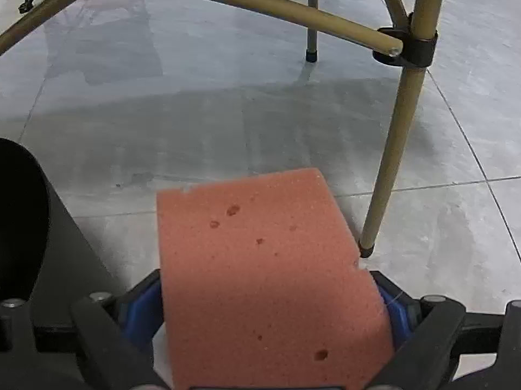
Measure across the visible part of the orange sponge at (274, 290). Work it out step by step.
Real span ≈ 6.3 cm
Endpoints: (163, 303), (371, 279)
Span in pixels = √((371 − 163)² + (303 − 279)²) = 209 px
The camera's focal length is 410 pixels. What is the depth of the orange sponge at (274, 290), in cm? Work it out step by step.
Distance = focal length × real span / span in pixels = 410 × 6.3 / 209 = 12.4 cm
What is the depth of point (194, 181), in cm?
59.4
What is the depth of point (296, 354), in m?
0.102
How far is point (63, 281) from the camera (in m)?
0.226
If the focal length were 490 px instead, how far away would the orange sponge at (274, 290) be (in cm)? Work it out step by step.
Distance = focal length × real span / span in pixels = 490 × 6.3 / 209 = 14.8 cm
